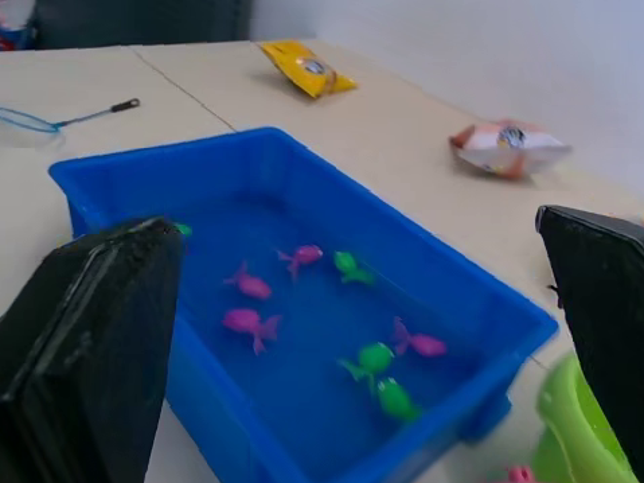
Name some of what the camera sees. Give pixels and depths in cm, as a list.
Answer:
- tub [136, 158]: 37.1 cm

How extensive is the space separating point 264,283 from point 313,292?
3.6 centimetres

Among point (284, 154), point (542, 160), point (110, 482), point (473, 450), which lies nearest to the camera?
point (110, 482)

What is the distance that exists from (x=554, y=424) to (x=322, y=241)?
22.6cm

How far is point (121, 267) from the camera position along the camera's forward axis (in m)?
0.073

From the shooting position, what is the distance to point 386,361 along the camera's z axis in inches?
13.18

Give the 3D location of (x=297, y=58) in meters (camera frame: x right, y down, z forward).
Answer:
(-0.035, -0.264, 0.749)

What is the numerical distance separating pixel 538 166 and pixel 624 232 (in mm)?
615

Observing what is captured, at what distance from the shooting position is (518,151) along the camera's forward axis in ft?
2.034

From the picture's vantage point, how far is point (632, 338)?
71mm

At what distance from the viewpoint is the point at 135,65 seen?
743 millimetres

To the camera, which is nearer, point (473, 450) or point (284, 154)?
point (473, 450)

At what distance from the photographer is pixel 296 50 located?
76.4 cm

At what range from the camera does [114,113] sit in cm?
60.3

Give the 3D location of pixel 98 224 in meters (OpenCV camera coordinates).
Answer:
(-0.133, -0.011, 0.317)

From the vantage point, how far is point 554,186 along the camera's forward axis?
0.666 metres

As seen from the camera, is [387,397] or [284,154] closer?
[387,397]

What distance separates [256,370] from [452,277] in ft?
0.469
